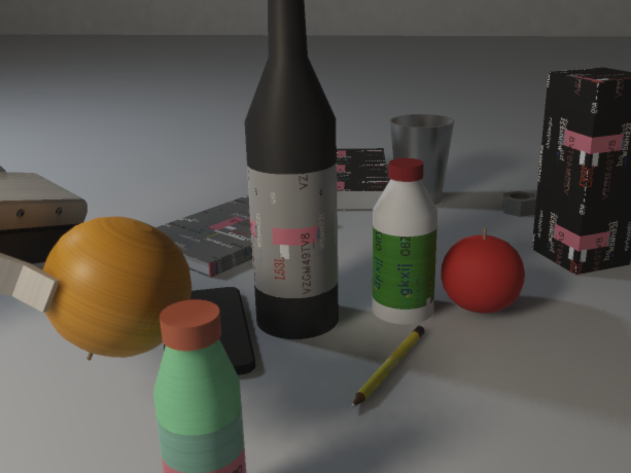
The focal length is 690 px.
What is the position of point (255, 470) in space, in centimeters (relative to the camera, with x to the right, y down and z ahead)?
(-3.9, 15.2, 45.0)

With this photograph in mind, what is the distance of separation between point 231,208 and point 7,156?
56.6 cm

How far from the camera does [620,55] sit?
2287 mm

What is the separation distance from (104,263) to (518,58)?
7.093 feet

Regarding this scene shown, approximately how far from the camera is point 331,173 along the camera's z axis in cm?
56.9

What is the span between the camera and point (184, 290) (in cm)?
38.3

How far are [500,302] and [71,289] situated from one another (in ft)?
1.277

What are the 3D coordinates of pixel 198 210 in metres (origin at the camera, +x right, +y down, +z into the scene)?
(-0.158, -0.035, 0.930)

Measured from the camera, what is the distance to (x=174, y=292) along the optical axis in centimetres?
37.4

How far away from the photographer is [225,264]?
2.430ft

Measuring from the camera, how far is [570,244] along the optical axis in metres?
0.712

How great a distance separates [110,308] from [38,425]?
20.0 cm

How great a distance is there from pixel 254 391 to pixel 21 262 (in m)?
0.232

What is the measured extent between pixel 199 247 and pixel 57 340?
7.81 inches

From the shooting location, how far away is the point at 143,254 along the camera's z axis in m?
0.364

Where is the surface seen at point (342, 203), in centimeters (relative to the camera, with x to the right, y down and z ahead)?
(3.5, -4.4, 91.4)

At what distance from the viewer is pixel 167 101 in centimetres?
169.7

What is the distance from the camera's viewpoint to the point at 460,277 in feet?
2.009
